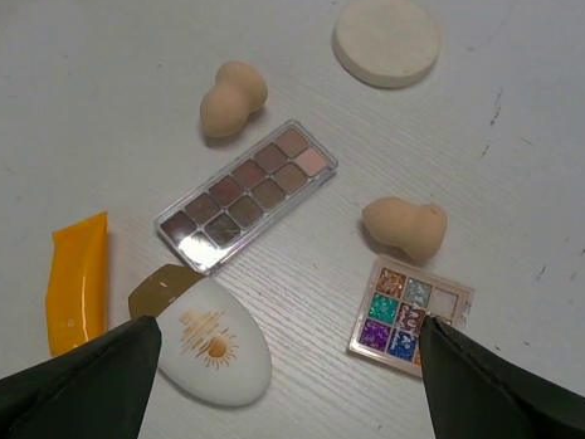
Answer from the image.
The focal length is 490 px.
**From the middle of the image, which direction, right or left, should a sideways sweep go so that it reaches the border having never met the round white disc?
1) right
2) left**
2)

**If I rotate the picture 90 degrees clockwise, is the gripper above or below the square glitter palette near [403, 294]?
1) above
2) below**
1)

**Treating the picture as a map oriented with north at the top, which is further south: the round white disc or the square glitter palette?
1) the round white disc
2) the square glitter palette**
2)

